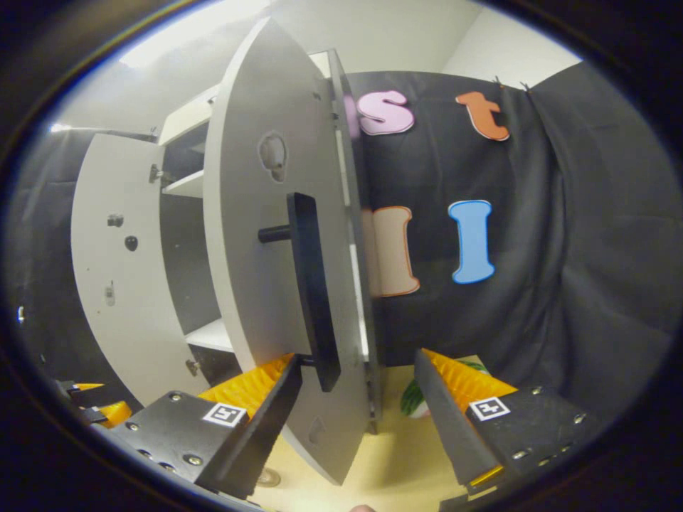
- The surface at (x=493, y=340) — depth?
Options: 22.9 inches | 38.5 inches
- 22.9 inches
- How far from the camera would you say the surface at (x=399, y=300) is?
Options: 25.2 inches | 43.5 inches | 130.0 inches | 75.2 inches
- 25.2 inches
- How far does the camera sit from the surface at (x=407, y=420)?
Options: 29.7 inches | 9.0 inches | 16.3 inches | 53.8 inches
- 16.3 inches
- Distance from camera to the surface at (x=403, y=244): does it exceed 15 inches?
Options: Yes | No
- Yes
